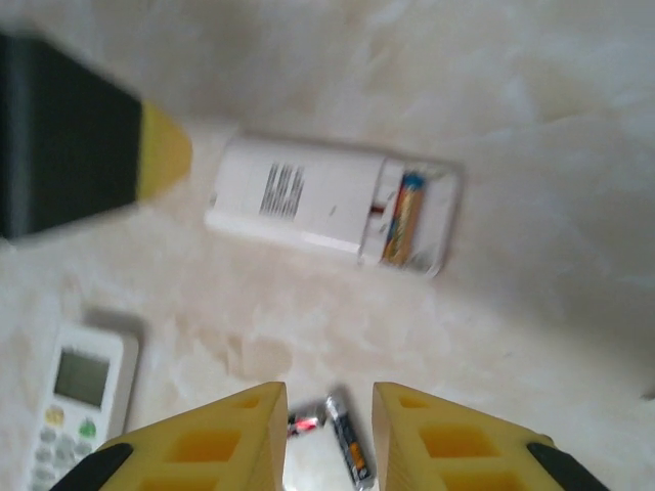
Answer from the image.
Query: From the camera's view, would pushing the battery at <362, 476> on its right side make it slide toward the white remote?
Result: yes
Query: If the image were rotated 90 degrees counterclockwise, would the white remote be below or above the battery at <362, 476>?
Result: below
Query: Would the white remote have a bigger row number than the battery at <362, 476> in an image array where row 0 is the top?
Result: no
